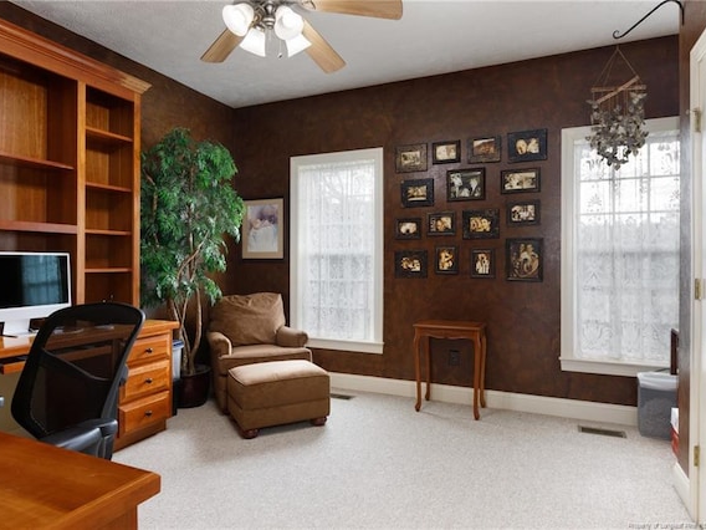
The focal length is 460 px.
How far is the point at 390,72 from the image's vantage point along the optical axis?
405 cm

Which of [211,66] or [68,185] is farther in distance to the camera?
[211,66]

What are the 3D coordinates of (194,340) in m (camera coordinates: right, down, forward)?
(-1.47, 0.70, 4.33)

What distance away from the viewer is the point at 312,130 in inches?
182

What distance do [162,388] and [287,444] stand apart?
0.99 m

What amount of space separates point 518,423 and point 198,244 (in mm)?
2886

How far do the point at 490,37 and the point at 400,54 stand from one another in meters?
0.69

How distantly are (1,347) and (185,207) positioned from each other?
66.7 inches

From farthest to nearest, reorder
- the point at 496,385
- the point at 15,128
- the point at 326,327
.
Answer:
the point at 326,327 → the point at 496,385 → the point at 15,128

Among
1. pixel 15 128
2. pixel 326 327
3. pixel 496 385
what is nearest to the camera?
pixel 15 128

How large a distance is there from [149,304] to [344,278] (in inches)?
68.5

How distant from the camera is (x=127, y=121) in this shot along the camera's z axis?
3.49 m

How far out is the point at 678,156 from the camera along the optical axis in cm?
331

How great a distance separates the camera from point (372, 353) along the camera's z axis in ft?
14.4

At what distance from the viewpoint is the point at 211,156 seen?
3.78m

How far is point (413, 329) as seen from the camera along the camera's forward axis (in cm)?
420

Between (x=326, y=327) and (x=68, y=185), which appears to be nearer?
(x=68, y=185)

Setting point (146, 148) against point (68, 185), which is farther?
point (146, 148)

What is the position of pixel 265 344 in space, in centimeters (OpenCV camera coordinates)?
(-79, 71, 421)

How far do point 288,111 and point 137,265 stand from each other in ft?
7.36

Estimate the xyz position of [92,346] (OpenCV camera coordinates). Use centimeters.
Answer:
(-92, 29, 165)

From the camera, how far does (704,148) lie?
81.2 inches

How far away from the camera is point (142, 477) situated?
0.92 meters
